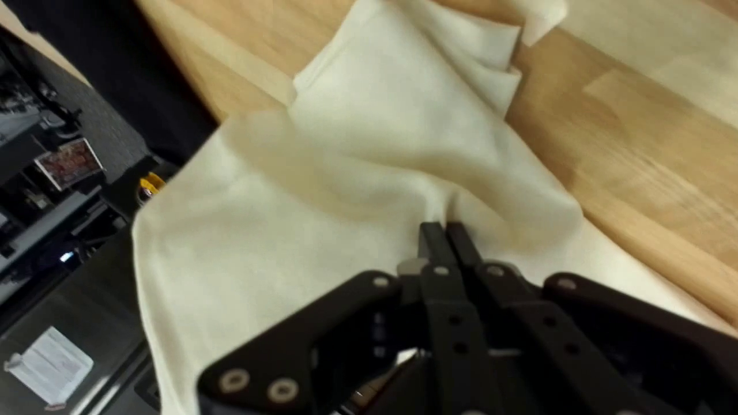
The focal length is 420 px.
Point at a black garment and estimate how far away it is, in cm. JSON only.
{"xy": [98, 30], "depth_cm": 26.8}
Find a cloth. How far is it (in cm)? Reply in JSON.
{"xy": [293, 208], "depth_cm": 18.8}
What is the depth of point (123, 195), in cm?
288.2
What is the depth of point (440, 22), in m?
0.166
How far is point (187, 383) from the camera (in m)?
0.165
